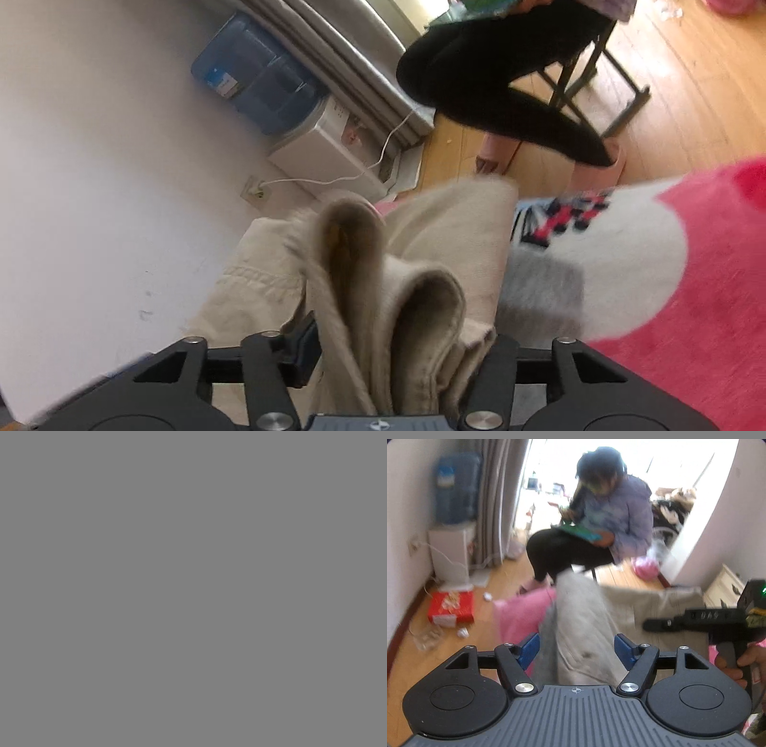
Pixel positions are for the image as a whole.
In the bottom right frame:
Seen from the camera, the point at column 687, row 491 lies further off than the person located at column 600, row 533 by about 0.51 meters.
From where the picture was taken, the pink blanket located at column 520, row 614 is about 0.30 meters away.
The depth of the pink bag located at column 645, row 564 is 1.52 meters.
Seen from the camera, the point at column 713, row 580 lies further off than the point at column 432, row 613 by about 0.80 meters.
Seen from the camera, the point at column 682, row 506 lies at a depth of 1.37 meters.
